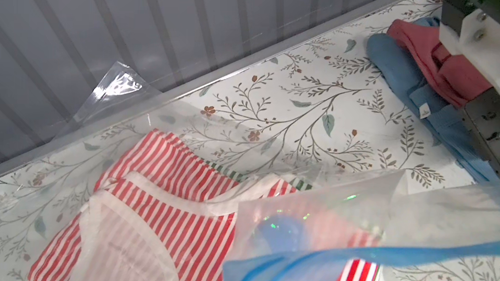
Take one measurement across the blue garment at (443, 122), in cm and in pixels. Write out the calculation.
Actual size ~ 20.7 cm
Edges: (370, 37), (493, 180)
Size in pixels = sqrt((493 - 370)**2 + (180 - 37)**2) = 189 px
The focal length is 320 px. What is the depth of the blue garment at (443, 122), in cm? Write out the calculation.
Depth = focal length * actual size / size in pixels = 320 * 20.7 / 189 = 35.0 cm
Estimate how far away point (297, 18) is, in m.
0.47
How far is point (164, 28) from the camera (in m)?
0.41
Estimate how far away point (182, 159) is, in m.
0.36
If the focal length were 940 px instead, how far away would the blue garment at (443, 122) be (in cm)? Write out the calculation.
Depth = focal length * actual size / size in pixels = 940 * 20.7 / 189 = 103.0 cm
